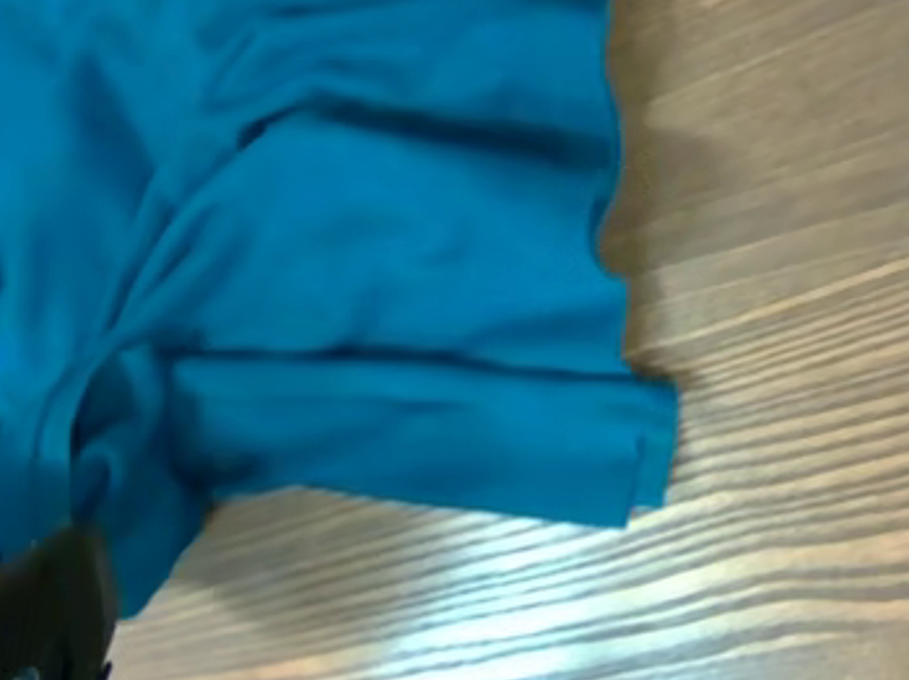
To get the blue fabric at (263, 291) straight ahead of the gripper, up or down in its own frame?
Down
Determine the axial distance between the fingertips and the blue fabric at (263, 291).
11.1 in
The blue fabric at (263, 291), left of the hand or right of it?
Left
